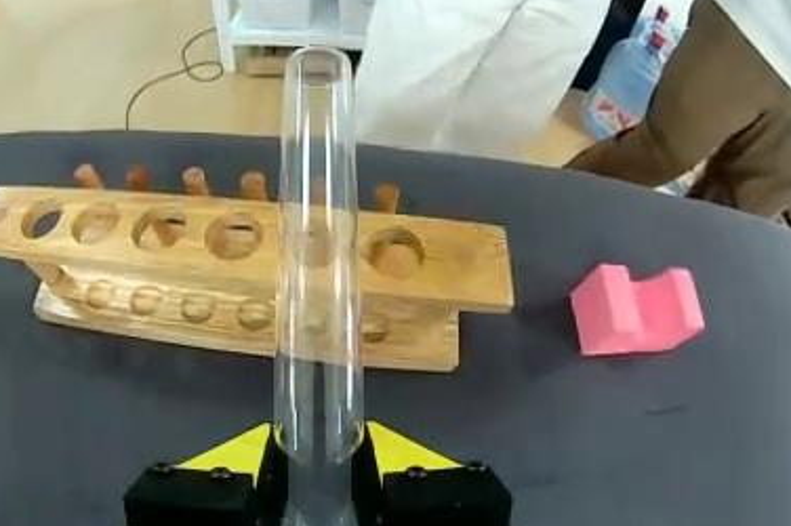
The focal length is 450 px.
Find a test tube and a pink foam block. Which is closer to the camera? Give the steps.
Test tube: pixel (320, 407), depth ≈ 9.6 cm
Pink foam block: pixel (651, 314), depth ≈ 22.2 cm
Compare the depths: 9.6 < 22.2
Closer: test tube
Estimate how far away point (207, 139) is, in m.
0.299
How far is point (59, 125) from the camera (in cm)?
137.5
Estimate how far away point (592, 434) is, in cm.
20.7
